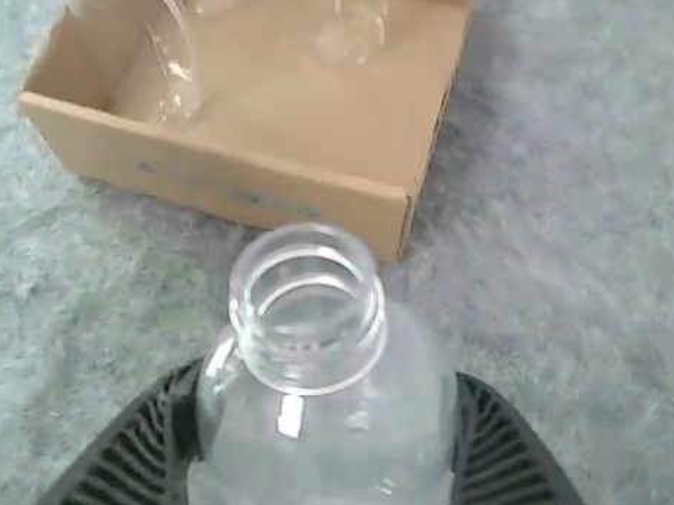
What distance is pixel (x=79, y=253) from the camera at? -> 28.0 centimeters.
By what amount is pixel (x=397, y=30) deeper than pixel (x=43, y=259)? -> 4.8 centimeters.
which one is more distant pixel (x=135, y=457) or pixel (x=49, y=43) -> Pixel (x=49, y=43).
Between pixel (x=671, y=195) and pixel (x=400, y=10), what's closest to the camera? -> Pixel (x=671, y=195).
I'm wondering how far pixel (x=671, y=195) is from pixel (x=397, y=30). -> 14.8 centimeters.
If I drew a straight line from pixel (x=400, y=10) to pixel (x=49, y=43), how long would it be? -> 16.5 centimeters.
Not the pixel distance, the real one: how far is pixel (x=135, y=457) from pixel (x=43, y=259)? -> 20.0 centimeters.
